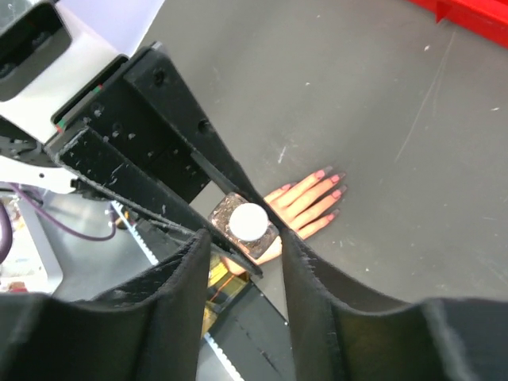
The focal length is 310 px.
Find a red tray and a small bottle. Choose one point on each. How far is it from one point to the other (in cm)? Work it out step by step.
Red tray: pixel (484, 16), depth ≈ 30.7 cm
Small bottle: pixel (244, 222), depth ≈ 15.1 cm
Offset across the image ≈ 30.2 cm
Depth offset = 30.7 − 15.1 = 15.6 cm
Total distance = √(offset across the image² + depth offset²) = √(30.2² + 15.6²) = 34.0 cm
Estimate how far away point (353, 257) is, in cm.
41.1
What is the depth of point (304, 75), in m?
0.475
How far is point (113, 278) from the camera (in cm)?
62.4
